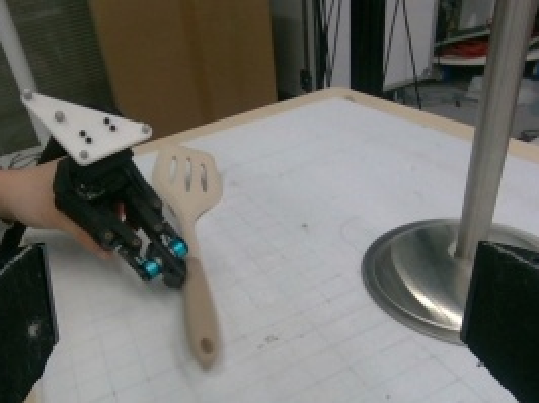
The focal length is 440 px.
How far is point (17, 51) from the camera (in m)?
2.203
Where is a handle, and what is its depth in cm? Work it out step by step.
Location: (199, 308)
Endpoints: (184, 315), (216, 309)
Span in the image = sqrt((216 - 184)^2 + (315 - 309)^2) = 33 px
Physical span ≈ 2.3 cm
Distance = focal length * physical span / span in the image = 440 * 2.3 / 33 = 30.7 cm
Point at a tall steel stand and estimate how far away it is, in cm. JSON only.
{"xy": [418, 260], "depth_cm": 33.4}
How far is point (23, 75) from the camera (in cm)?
226.5
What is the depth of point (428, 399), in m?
0.248
